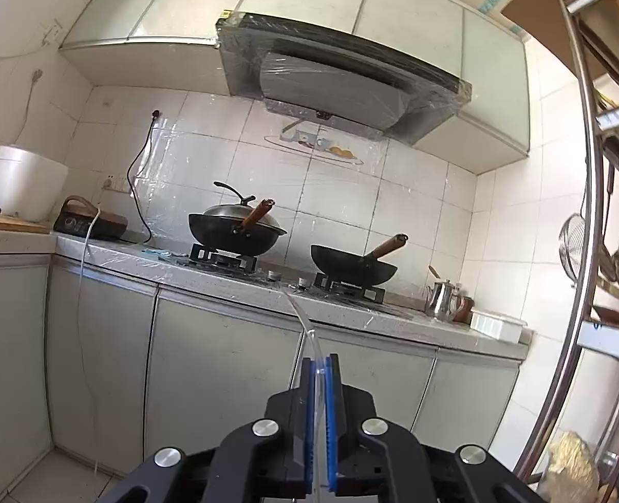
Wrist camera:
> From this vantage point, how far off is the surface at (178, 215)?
1286 mm from the camera.
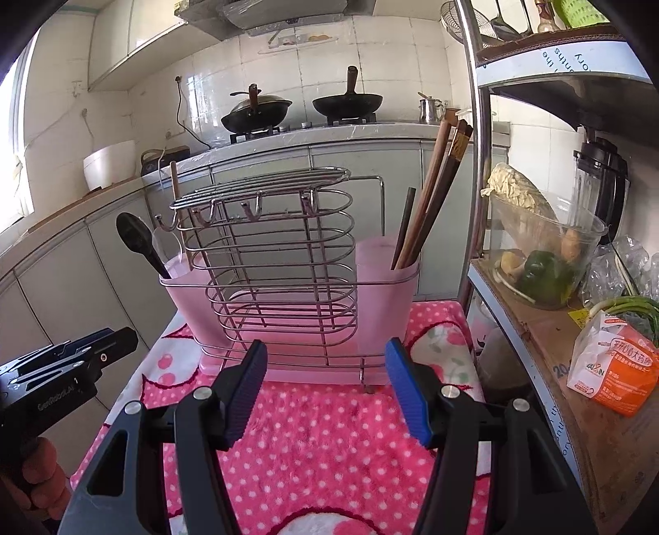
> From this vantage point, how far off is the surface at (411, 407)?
78 mm from the camera.
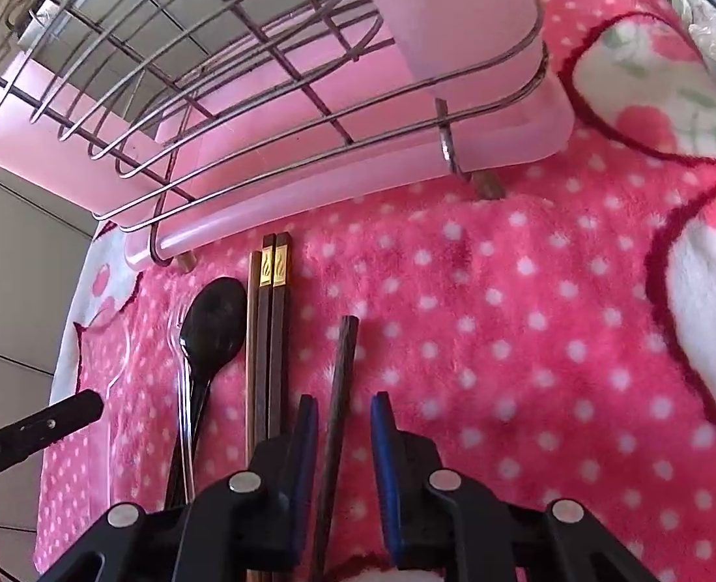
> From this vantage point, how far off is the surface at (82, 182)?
178 mm from the camera.
